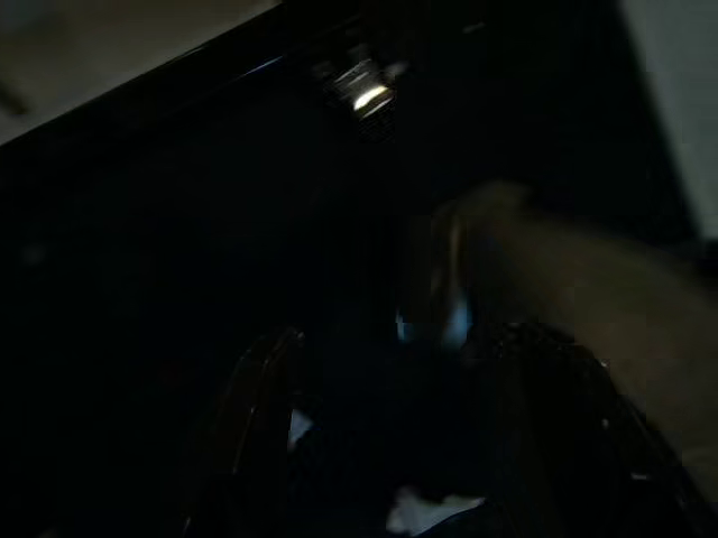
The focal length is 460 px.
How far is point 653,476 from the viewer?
60 millimetres

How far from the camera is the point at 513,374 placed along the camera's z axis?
0.099 metres

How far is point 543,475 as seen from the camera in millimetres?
81

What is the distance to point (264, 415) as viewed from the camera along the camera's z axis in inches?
3.07

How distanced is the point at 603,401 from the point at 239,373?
0.206 feet

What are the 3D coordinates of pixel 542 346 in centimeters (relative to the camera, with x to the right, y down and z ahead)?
(3.6, 1.6, 9.1)

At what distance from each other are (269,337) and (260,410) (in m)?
0.022

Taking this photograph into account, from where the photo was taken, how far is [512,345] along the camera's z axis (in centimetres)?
9.9

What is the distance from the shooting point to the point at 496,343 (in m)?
0.106

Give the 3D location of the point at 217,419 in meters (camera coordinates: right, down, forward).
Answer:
(-0.023, 0.025, 0.074)

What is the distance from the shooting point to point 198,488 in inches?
2.44

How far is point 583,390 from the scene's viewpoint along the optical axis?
0.078 meters

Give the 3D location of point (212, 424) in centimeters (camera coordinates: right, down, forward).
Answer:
(-2.4, 2.5, 7.3)

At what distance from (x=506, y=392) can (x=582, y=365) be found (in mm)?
23

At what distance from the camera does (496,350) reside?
10.4 cm
